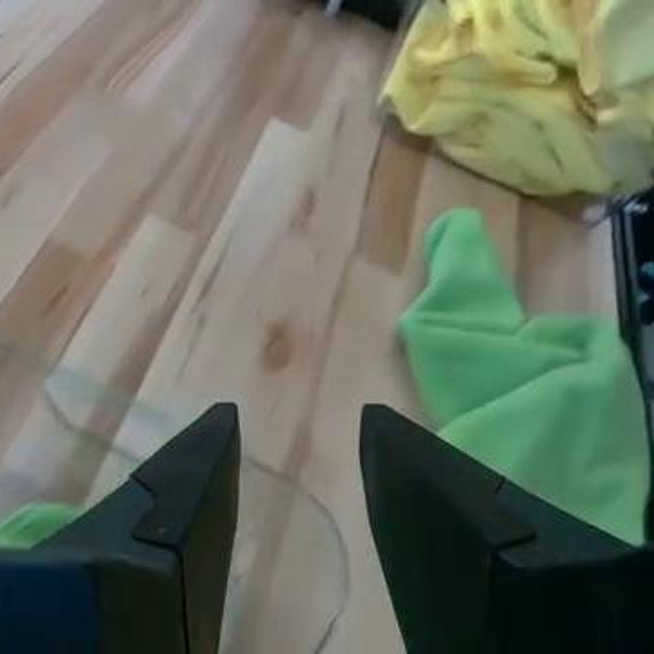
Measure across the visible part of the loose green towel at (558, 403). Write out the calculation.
True size ≈ 17.9 cm
Edge pixels: (420, 293), (649, 475)
Size in the image = √((649 − 420)² + (475 − 293)²) = 293 px
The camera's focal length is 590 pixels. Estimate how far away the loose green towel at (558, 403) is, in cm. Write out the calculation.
Depth = focal length × true size / size in the image = 590 × 17.9 / 293 = 36.0 cm
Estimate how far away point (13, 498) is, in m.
0.274
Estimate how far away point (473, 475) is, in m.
0.076
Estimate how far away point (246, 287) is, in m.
0.374
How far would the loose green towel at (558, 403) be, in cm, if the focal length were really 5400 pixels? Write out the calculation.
Depth = focal length × true size / size in the image = 5400 × 17.9 / 293 = 329.9 cm
